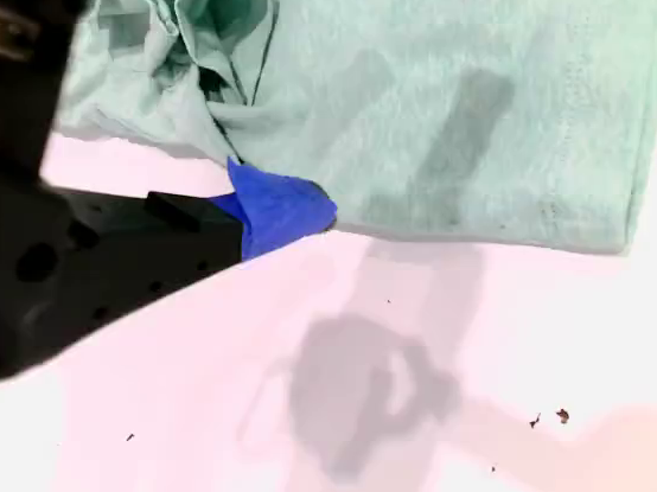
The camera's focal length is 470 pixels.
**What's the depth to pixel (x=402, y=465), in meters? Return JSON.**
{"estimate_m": 0.123}

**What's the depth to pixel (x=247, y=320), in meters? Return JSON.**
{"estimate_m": 0.167}

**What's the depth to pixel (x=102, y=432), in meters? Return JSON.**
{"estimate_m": 0.206}

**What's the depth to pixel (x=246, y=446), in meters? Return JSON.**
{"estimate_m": 0.157}

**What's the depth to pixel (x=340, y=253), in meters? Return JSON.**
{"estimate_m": 0.147}

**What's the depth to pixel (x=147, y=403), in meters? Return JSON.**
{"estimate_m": 0.192}

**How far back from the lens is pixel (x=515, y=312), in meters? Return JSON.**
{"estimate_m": 0.112}

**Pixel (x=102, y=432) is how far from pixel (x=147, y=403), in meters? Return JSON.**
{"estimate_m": 0.034}

